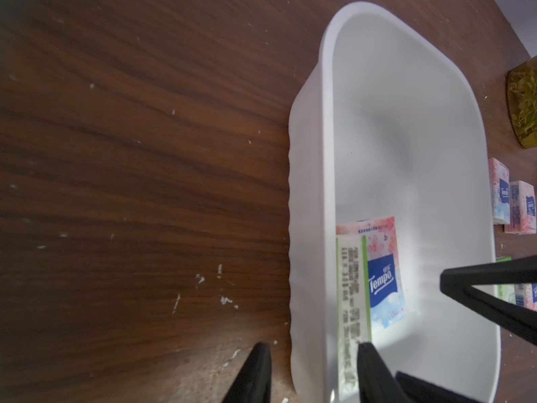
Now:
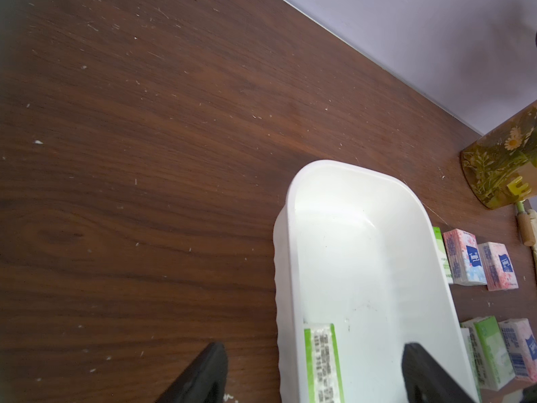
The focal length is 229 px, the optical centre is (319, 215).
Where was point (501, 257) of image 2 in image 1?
[528, 199]
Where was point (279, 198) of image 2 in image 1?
[296, 69]
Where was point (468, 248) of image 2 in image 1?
[501, 182]
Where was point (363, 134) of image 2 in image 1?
[407, 14]
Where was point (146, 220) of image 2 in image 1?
[101, 51]
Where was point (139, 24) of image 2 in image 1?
out of view
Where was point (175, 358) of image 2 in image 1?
[158, 248]
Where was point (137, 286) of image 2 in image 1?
[96, 147]
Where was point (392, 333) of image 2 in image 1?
[410, 257]
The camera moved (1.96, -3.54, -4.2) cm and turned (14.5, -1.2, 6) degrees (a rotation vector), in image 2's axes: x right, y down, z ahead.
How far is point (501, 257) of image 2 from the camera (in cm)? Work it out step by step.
In image 1: (528, 199)
Lens distortion: small
Corrected for the turn = (528, 199) rotated by (-14.5, 1.2, -6) degrees = (538, 235)
Parallax in x = 538 - 501 = 37 px
Pixels from centre = 538 - 319 = 219 px
Depth = (focal length · move right - pixels from centre · move ahead) / parallax = (229 · 1.96 - 219 · (-4.2)) / 37 = (448.84 - (-919.8)) / 37 = 1368.64 / 37 = 37.0 cm
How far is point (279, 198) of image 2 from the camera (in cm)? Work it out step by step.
In image 1: (296, 69)
Lens distortion: small, but non-square pixels can throw off triangulation
Depth by eye ≈ 22.9 cm
